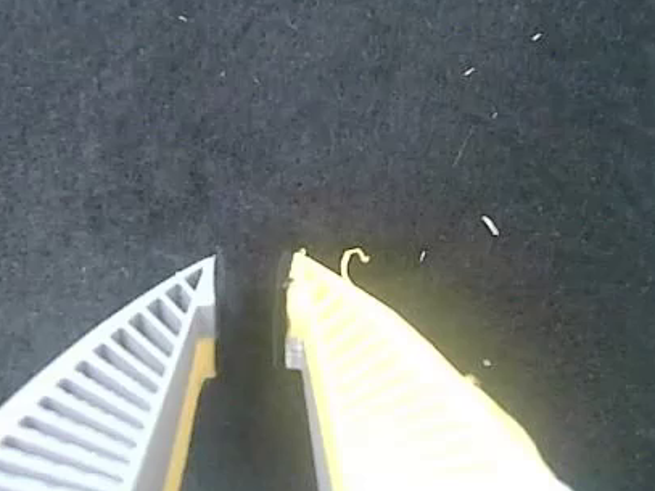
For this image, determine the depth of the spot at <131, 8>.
about 14.3 cm
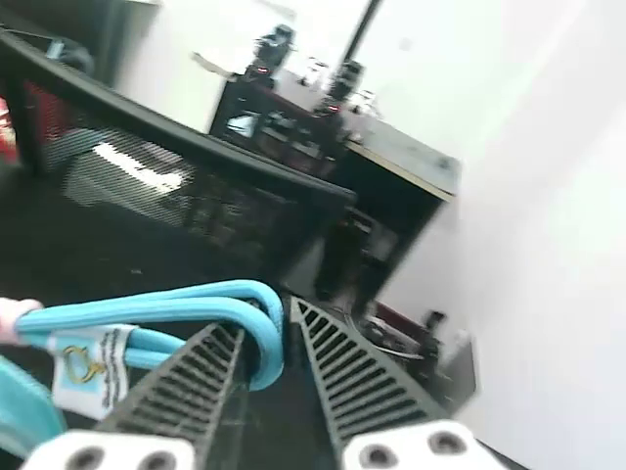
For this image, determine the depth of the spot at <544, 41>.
about 149.3 cm
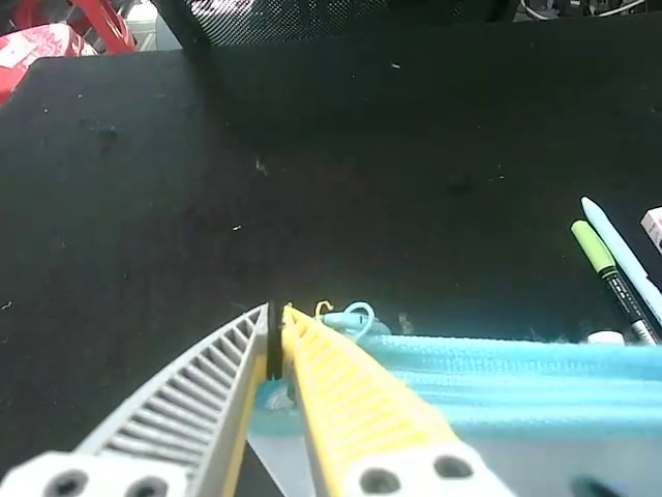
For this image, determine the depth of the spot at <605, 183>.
about 32.2 cm
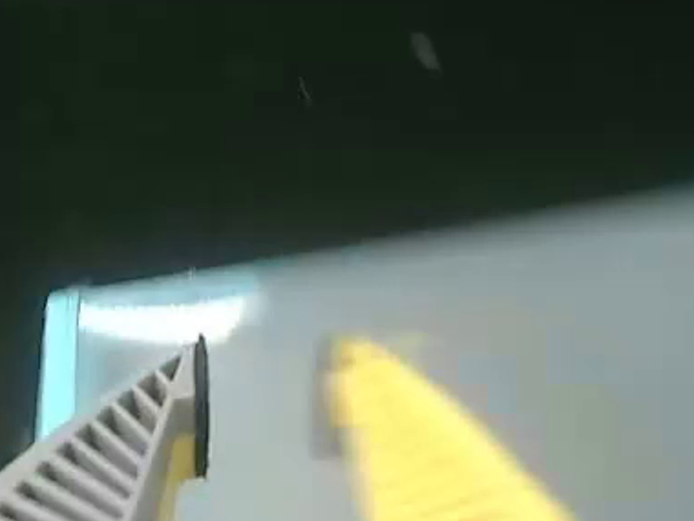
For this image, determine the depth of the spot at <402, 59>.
about 29.7 cm
